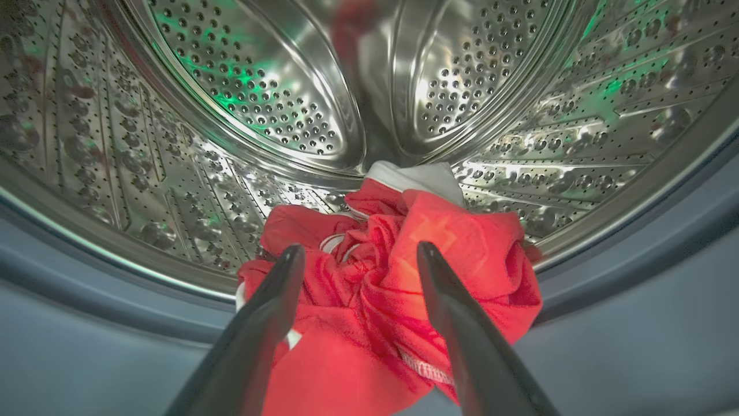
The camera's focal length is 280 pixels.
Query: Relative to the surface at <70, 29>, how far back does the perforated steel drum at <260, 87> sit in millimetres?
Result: By about 125 millimeters.
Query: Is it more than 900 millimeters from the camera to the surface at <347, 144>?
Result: no
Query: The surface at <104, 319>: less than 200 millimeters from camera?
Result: yes
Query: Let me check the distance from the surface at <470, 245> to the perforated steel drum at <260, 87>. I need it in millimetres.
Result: Roughly 343 millimeters in a straight line.
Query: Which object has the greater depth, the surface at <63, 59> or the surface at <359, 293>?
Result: The surface at <63, 59> is further away.
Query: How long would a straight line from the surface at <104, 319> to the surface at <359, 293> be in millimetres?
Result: Roughly 115 millimeters in a straight line.
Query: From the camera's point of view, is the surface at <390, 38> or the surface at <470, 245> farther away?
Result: I think the surface at <390, 38>.
